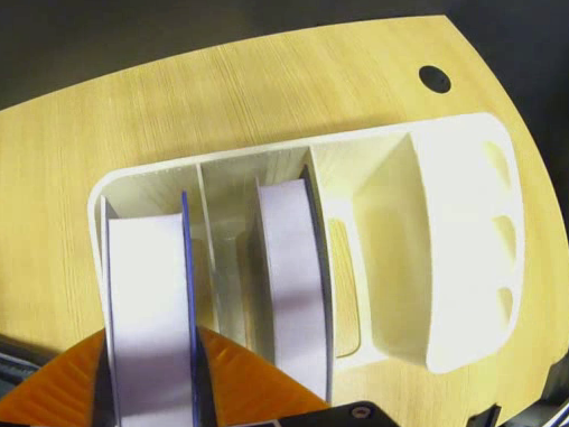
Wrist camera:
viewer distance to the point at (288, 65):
19.1 inches
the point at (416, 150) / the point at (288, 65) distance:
12.0 inches
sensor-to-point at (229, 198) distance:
12.7 inches
